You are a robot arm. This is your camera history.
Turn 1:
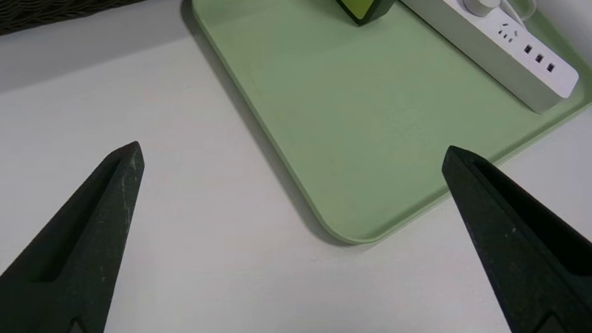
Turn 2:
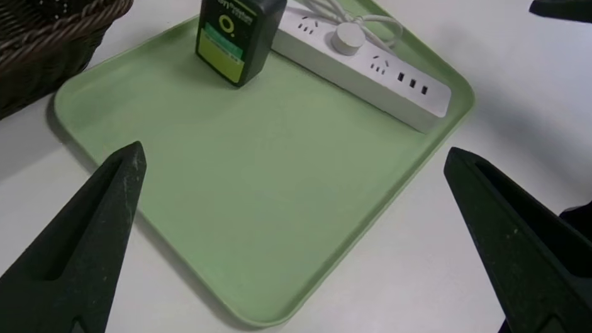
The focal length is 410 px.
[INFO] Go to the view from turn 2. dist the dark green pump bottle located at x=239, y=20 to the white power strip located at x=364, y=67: 0.146 m
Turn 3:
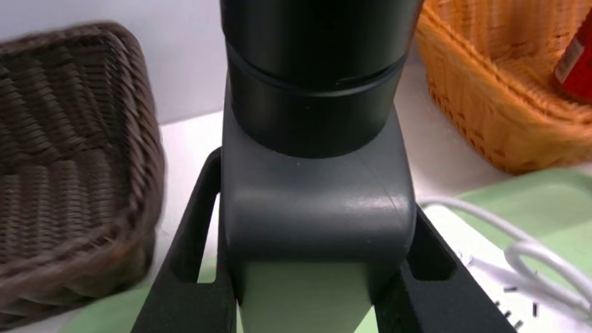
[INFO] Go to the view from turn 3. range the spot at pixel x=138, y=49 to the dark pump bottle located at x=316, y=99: 0.235 m
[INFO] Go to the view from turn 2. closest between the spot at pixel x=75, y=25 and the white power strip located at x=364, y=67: the spot at pixel x=75, y=25
